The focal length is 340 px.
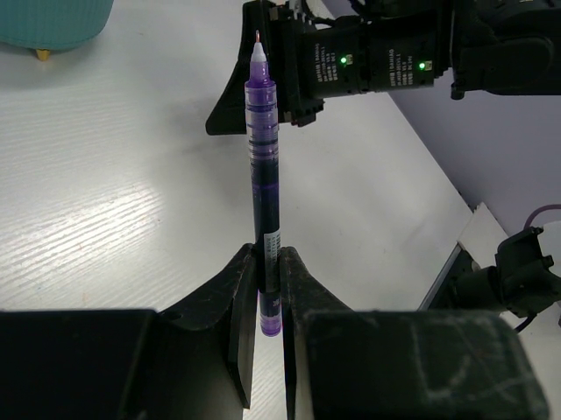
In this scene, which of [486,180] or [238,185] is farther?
[486,180]

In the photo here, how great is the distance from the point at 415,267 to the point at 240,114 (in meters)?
0.33

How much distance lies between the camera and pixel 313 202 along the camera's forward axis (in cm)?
41.6

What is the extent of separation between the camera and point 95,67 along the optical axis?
12.68 inches

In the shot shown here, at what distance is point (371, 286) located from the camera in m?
0.41

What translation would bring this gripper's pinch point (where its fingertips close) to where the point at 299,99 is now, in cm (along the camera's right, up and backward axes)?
(1.9, 11.0, -12.9)

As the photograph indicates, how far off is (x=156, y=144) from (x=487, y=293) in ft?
1.45

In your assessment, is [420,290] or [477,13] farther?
[420,290]

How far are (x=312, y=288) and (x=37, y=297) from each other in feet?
0.70

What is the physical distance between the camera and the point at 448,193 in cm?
64.4

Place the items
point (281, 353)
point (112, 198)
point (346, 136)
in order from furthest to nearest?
point (346, 136)
point (281, 353)
point (112, 198)

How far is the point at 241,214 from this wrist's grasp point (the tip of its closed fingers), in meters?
0.20

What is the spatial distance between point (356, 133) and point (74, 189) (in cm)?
41.1

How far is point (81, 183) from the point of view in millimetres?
269

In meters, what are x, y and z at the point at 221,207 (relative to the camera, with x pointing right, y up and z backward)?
(-0.060, 0.007, -0.336)

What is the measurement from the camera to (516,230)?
689 mm

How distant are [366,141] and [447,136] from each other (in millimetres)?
253

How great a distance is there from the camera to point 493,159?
66.7cm

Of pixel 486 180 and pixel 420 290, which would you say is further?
pixel 486 180

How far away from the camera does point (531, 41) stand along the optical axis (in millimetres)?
210

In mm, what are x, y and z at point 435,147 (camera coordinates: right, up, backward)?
(323, 144, -725)

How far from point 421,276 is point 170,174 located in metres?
0.36

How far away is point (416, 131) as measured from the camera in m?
0.74

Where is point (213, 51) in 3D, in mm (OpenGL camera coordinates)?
(-88, 208, -432)

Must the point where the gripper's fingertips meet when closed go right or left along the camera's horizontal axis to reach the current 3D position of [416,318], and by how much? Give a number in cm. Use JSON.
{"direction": "right", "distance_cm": 1.9}

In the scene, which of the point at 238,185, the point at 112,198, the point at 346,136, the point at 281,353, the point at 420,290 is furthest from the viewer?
the point at 346,136

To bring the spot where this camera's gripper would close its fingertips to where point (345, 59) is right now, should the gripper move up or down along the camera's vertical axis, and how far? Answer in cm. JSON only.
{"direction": "up", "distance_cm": 13.7}
